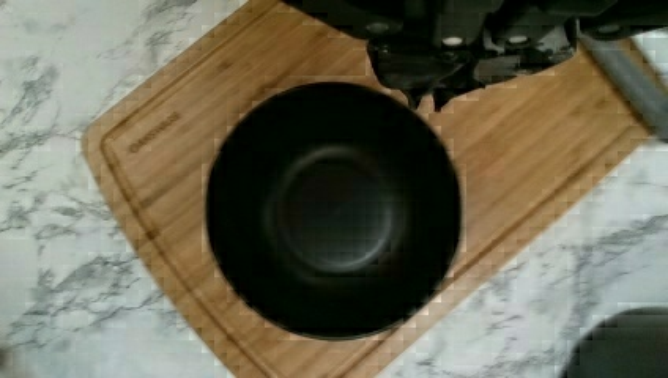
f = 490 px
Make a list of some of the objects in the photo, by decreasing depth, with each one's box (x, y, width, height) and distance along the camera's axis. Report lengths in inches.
1. wooden cutting board: [84, 0, 564, 378]; 15.2 in
2. gray handle: [580, 36, 88, 106]; 14.8 in
3. black bowl: [206, 83, 256, 257]; 14.8 in
4. dark gray round object: [562, 307, 106, 71]; 13.6 in

